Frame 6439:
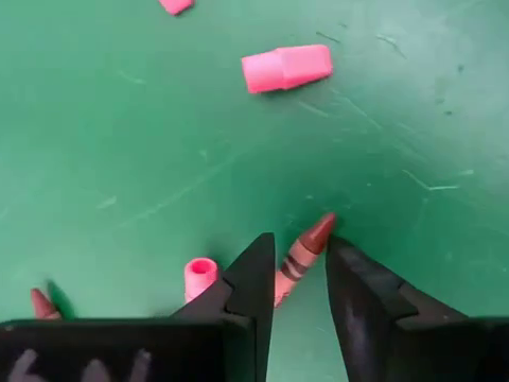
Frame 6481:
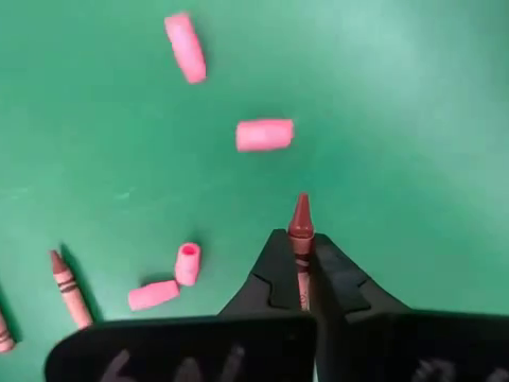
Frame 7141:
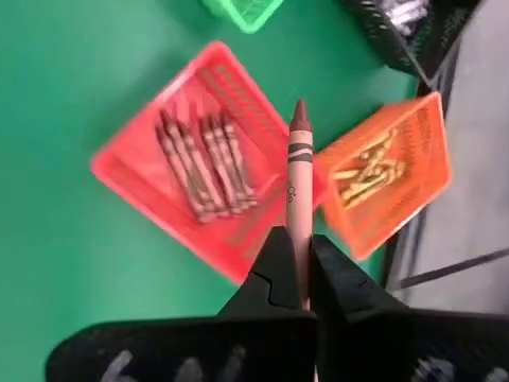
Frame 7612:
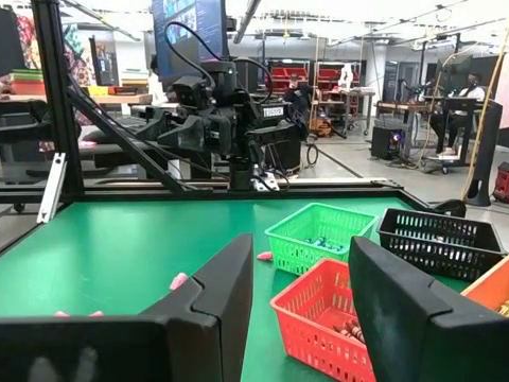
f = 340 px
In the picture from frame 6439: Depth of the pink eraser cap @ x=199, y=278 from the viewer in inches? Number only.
4.6
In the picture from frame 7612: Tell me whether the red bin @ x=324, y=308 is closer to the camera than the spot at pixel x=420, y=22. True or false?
true
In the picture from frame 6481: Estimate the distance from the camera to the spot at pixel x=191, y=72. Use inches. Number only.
6.3
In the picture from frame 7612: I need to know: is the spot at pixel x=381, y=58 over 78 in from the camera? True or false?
true
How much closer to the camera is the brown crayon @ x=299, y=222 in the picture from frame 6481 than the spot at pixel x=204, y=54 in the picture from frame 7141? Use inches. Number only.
4.6
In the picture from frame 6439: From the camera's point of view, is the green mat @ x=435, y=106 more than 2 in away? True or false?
true
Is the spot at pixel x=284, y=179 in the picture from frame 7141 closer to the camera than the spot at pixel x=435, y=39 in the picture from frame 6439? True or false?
false
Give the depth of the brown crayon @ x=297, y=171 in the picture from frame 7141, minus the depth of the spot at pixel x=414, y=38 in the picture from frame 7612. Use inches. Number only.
-166.6
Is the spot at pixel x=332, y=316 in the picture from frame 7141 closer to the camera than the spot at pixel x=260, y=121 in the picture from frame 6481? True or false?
true
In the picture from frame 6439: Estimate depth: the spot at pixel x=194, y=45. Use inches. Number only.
4.7
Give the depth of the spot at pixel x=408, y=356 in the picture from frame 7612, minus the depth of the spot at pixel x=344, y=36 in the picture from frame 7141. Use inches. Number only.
-10.9
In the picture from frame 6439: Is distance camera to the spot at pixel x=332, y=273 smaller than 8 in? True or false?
true
